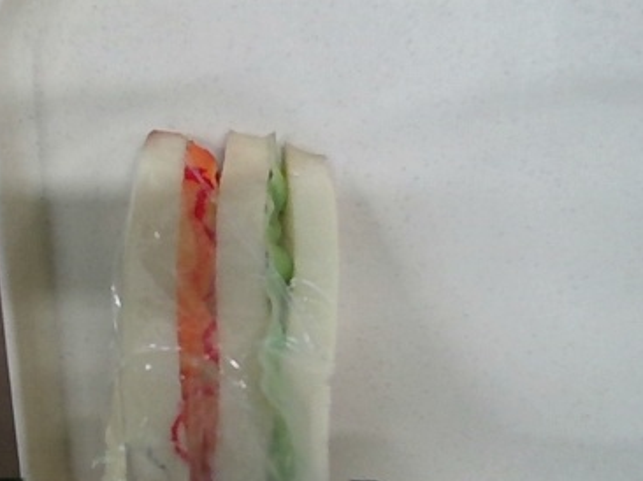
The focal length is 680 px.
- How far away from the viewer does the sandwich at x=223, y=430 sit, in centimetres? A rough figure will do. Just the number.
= 14
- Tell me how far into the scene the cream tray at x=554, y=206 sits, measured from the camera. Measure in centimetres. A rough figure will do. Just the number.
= 19
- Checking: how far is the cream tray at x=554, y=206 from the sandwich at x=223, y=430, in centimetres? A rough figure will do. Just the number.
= 10
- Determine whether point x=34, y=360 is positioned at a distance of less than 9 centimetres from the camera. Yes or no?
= no
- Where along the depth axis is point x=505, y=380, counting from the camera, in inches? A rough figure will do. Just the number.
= 8
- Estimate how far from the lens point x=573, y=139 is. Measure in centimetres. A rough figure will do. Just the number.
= 18
